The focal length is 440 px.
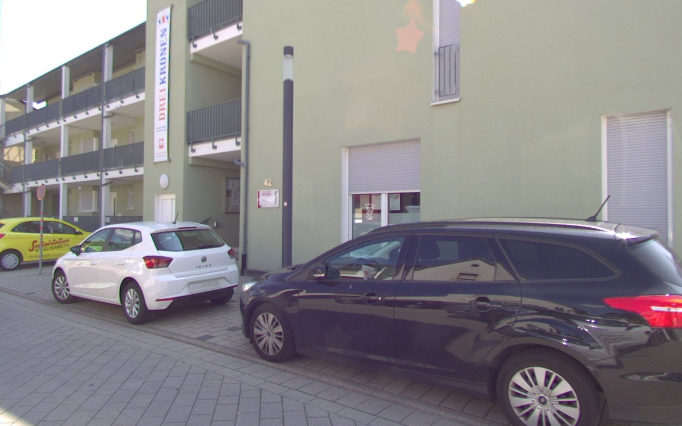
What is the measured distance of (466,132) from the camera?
25.2 ft

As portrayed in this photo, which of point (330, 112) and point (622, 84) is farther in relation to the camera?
point (330, 112)

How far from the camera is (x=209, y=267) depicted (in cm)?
649

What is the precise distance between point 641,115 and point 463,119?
2.50 meters

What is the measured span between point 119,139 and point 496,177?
21956mm

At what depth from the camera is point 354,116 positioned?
905cm

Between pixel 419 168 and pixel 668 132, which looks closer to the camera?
pixel 668 132

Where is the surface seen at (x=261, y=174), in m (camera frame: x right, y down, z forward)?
(-1.97, -0.92, 10.61)

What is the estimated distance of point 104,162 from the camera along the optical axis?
19347 mm

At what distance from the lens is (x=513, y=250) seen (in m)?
3.30

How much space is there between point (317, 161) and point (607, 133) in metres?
5.34

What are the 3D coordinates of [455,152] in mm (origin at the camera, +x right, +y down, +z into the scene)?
(2009, -1036, 7831)

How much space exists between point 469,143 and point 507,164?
754 millimetres

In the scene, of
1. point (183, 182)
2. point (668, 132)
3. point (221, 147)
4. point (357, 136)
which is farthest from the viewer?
point (183, 182)

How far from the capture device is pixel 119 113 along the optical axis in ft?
63.8

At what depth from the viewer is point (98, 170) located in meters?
19.5

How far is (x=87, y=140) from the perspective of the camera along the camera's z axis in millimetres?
24041

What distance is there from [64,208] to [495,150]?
28.7 metres

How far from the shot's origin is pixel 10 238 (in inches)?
482

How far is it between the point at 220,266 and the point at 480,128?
486cm

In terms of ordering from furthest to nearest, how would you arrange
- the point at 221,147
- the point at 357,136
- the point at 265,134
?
the point at 221,147
the point at 265,134
the point at 357,136

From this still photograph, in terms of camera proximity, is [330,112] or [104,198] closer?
[330,112]

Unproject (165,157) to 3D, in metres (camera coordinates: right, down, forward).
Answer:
(-5.33, -1.63, 12.95)
